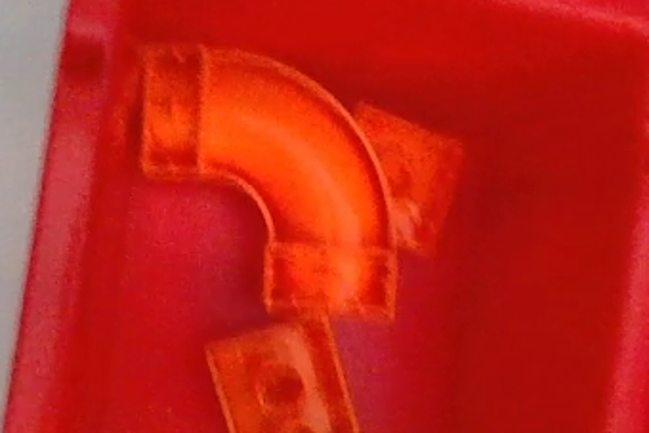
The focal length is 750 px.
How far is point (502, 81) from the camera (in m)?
0.176
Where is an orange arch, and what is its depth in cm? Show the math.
Position in the image: (241, 119)
Edge pixels: (267, 303), (272, 59)
Size in the image = √((272 - 267)² + (303 - 59)²) = 244 px
Real size ≈ 5.9 cm
Distance = focal length · real size / size in the image = 750 · 5.9 / 244 = 18.1 cm
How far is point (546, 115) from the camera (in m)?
0.178
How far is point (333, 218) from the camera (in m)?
0.186
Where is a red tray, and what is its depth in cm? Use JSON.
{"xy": [529, 391], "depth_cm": 17.2}
